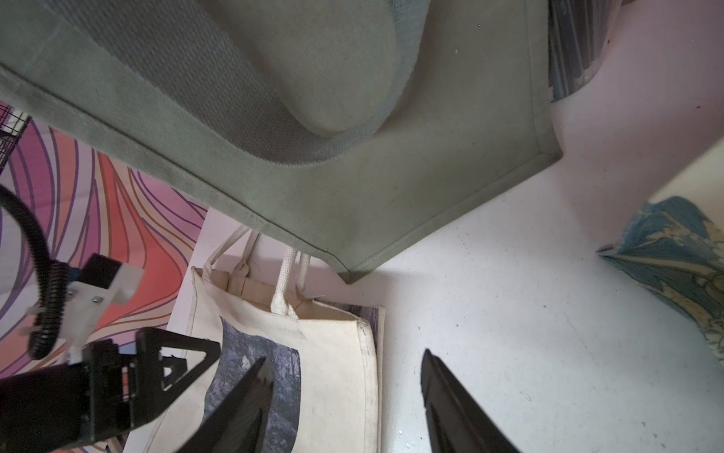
L/R of the canvas bag seen at (315, 342) w.r.t. gripper: Left.
gripper advance to level with the canvas bag seen at (315, 342): 13.4 cm.
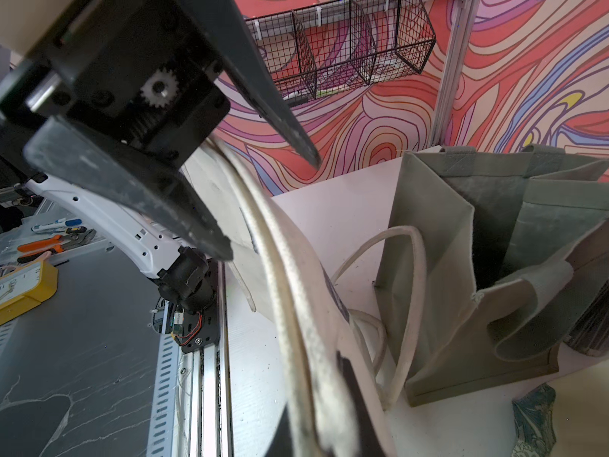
L/R of the grey-green bag seen at (528, 232) w.r.t. gripper: Right.
gripper advance to level with the grey-green bag seen at (528, 232): 23.2 cm.
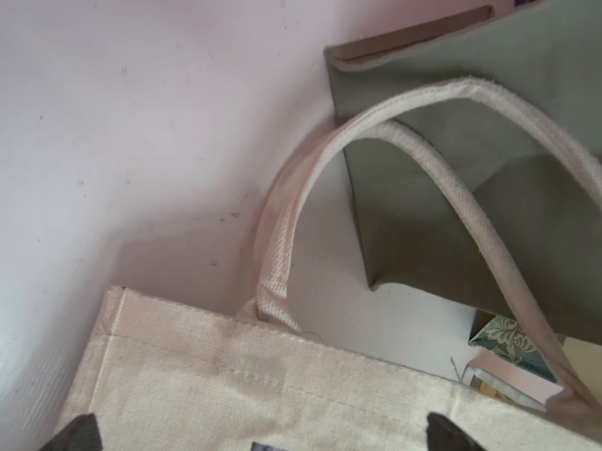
L/R of the canvas bag seen at (192, 382) w.r.t. gripper: Left.
gripper advance to level with the canvas bag seen at (192, 382): 6.1 cm.
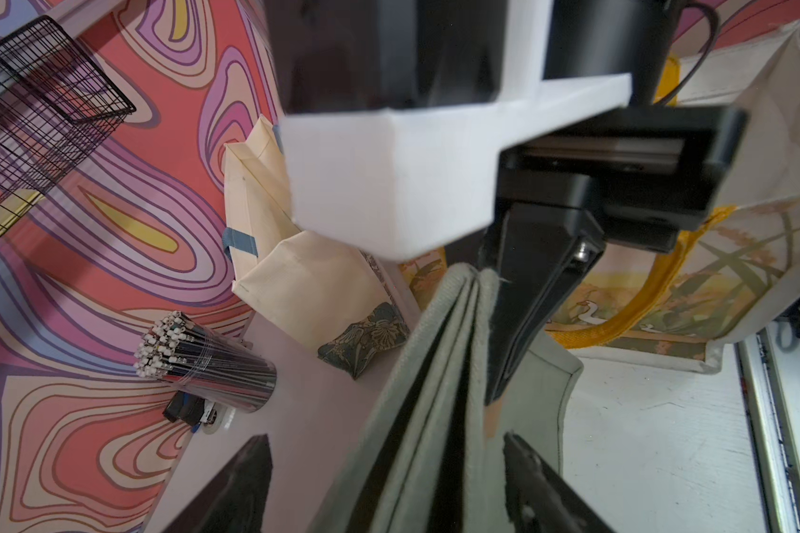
L/R of the bag seen at (319, 288) w.r.t. gripper: Left.
gripper advance to level with the bag seen at (319, 288): 24.1 cm.
